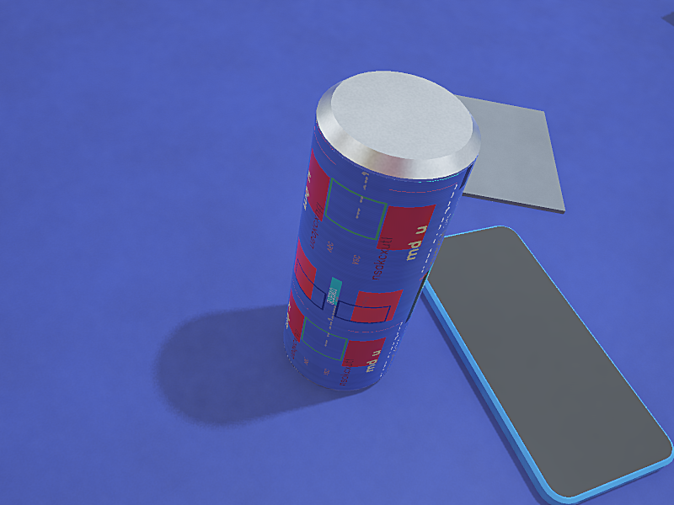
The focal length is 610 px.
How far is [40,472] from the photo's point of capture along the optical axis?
0.232 meters

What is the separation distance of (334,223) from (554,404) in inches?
5.84

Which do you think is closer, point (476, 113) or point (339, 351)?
point (339, 351)

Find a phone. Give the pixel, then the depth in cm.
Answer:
(542, 369), 28.7 cm

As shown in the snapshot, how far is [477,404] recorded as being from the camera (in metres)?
0.279

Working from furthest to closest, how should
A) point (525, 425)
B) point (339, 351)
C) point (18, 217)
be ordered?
1. point (18, 217)
2. point (525, 425)
3. point (339, 351)

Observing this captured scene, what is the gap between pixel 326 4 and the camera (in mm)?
508

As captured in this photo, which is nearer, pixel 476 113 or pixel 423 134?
pixel 423 134

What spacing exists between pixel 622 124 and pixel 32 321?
0.411 metres

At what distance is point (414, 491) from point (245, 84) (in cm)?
28.7

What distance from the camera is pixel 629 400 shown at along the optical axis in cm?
28.3

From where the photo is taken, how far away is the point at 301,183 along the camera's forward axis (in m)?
0.359

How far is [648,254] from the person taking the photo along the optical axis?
0.363 metres

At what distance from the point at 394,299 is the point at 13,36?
1.142ft

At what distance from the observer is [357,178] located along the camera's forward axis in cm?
18.0

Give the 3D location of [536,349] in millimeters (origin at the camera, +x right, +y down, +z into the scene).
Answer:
(96, 47, 295)

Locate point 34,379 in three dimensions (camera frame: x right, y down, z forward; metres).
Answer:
(-0.127, 0.053, 0.256)

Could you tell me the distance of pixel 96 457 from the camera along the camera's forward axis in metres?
0.239
